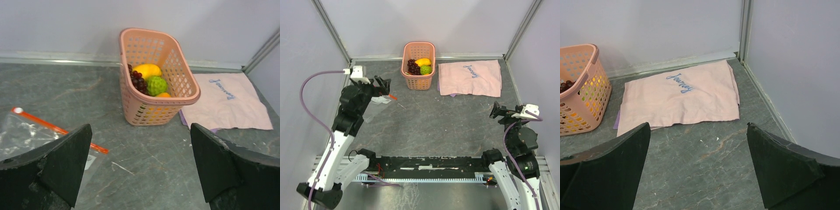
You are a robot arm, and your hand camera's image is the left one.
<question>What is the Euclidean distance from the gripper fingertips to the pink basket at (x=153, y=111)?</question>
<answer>30.2 centimetres</answer>
